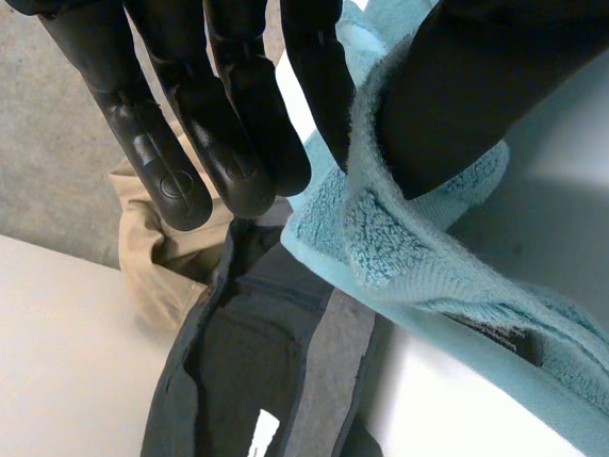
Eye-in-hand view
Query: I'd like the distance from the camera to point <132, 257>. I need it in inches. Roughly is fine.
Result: 18 in.
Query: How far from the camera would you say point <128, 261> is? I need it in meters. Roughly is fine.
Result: 0.47 m.
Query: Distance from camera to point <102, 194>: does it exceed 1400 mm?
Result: No.
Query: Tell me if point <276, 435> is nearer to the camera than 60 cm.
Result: Yes.
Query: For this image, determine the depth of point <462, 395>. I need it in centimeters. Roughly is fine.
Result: 20 cm.
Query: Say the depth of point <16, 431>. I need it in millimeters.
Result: 360 mm.
